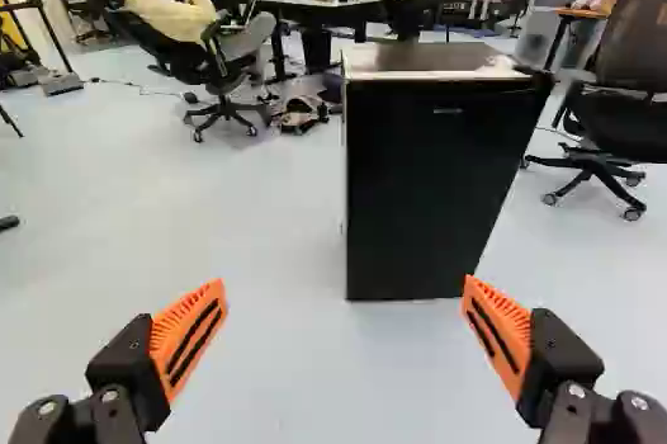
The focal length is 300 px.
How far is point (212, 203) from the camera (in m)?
1.63
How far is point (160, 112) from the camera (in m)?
2.67
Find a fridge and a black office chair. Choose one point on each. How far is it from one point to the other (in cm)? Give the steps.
Fridge: at (434, 188), depth ≈ 84.0 cm
Black office chair: at (644, 81), depth ≈ 140.7 cm
Offset across the image ≈ 132.5 cm
Depth offset = 140.7 − 84.0 = 56.7 cm
Total distance = √(offset across the image² + depth offset²) = √(132.5² + 56.7²) = 144.1 cm
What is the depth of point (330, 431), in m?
0.83
